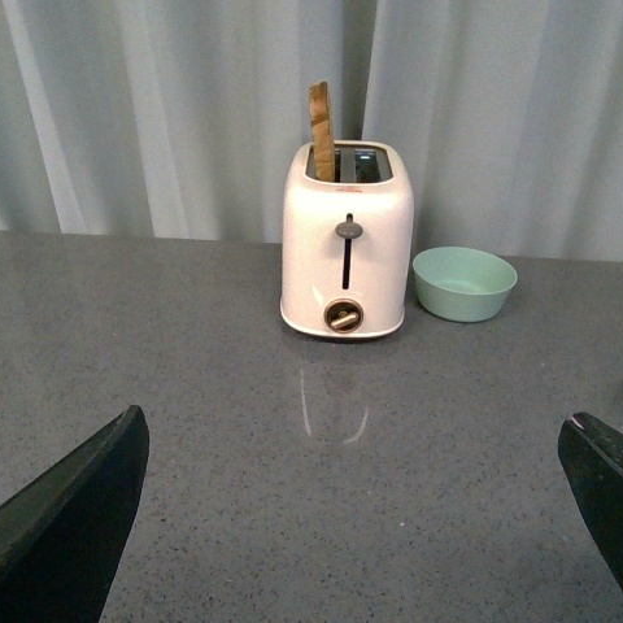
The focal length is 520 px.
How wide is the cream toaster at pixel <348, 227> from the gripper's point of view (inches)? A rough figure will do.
About 5 inches.
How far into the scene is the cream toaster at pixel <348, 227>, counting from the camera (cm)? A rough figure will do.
About 46 centimeters.
